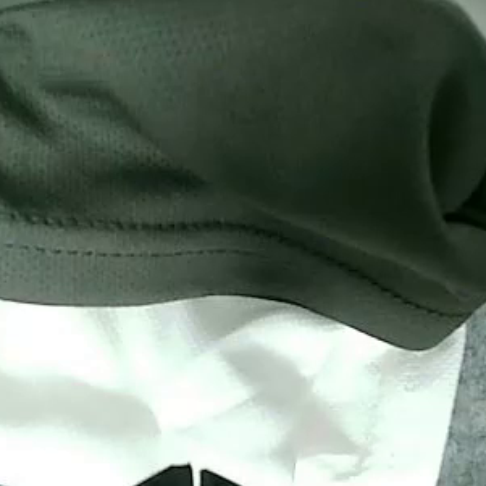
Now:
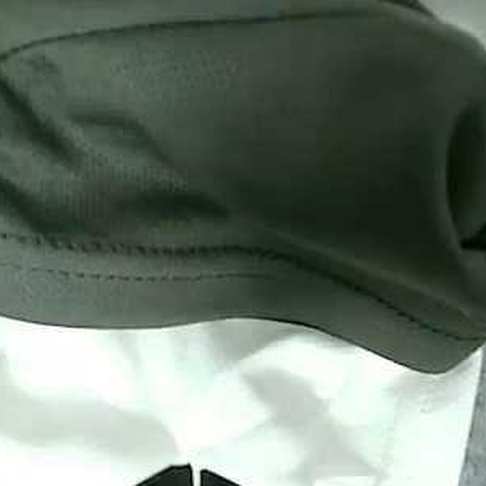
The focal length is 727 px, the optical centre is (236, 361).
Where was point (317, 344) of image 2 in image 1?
[299, 321]
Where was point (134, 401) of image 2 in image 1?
[114, 380]
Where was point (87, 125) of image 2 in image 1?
[61, 95]
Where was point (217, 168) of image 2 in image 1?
[195, 140]
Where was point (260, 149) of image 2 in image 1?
[239, 119]
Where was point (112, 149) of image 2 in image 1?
[87, 121]
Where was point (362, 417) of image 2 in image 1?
[345, 395]
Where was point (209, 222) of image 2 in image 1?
[188, 196]
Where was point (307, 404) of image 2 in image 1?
[290, 382]
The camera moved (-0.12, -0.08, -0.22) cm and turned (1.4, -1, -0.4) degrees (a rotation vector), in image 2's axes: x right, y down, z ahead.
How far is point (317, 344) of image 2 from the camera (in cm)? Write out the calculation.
In image 1: (299, 321)
Lens distortion: small
With the camera's turn undone = (299, 321) rotated by (-1.4, 1, 0.4) degrees = (312, 339)
Parallax in x = 312 - 317 = -5 px, too small to triangulate
Depth by eye ~ 16.4 cm
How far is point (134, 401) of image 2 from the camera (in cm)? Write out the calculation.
In image 1: (114, 380)
Lens distortion: small
With the camera's turn undone = (114, 380) rotated by (-1.4, 1, 0.4) degrees = (127, 397)
Parallax in x = 127 - 134 = -7 px, too small to triangulate
Depth by eye ~ 15.5 cm
